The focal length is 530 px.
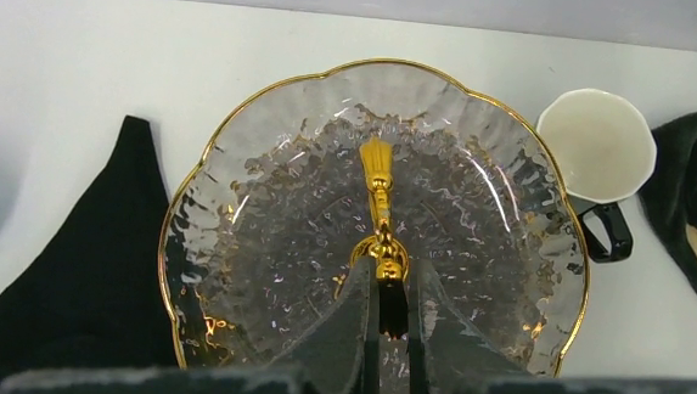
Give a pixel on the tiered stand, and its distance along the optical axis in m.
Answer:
[282, 203], 0.178 m

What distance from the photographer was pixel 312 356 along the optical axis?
8.1cm

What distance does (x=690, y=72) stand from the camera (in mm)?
468

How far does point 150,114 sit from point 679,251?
1.578 ft

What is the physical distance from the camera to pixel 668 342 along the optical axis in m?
0.401

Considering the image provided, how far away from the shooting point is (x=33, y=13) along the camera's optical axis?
54.1 cm

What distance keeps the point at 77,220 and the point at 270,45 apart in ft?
0.747

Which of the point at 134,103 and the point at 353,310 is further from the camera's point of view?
the point at 134,103

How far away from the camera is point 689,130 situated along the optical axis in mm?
425

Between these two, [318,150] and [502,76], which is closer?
[318,150]

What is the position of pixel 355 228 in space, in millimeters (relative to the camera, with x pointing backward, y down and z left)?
(-171, 10, -3)

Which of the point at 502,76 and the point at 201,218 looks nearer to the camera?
the point at 201,218

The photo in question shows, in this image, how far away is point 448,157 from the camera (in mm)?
178

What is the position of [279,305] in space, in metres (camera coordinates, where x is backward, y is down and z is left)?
(-0.170, 0.035, 0.022)

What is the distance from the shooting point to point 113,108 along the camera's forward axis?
50.4 cm

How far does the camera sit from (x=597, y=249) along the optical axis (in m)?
0.355

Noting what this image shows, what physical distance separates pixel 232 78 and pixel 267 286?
1.206 feet

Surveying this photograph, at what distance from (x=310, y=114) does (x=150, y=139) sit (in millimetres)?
346

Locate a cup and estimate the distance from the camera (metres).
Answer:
[596, 146], 0.357 metres
